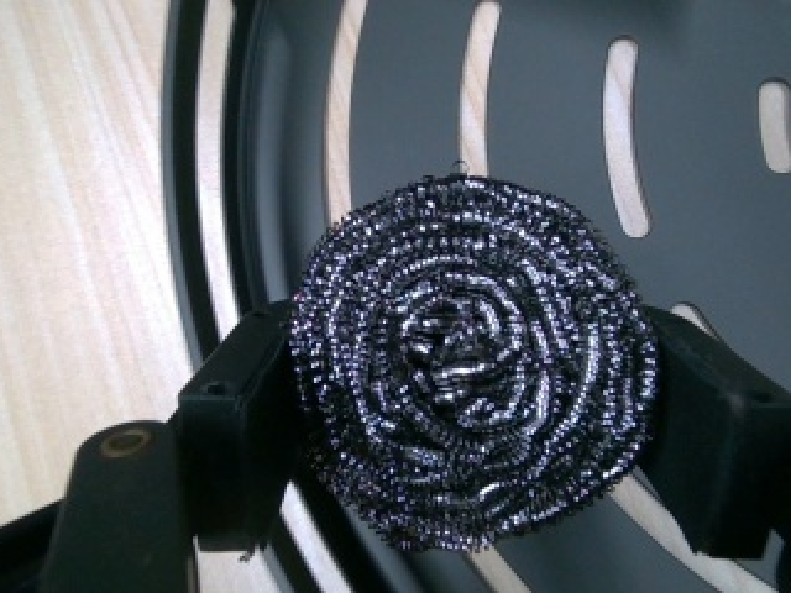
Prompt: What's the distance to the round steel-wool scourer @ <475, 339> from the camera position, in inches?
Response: 3.0 inches

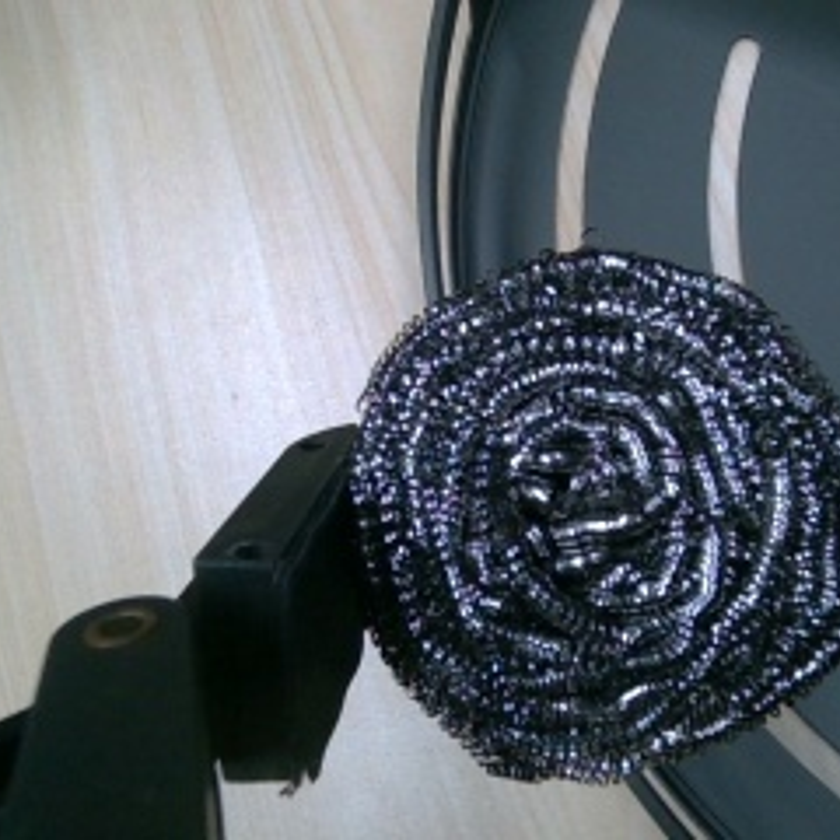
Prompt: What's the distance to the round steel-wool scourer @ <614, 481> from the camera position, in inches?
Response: 3.0 inches

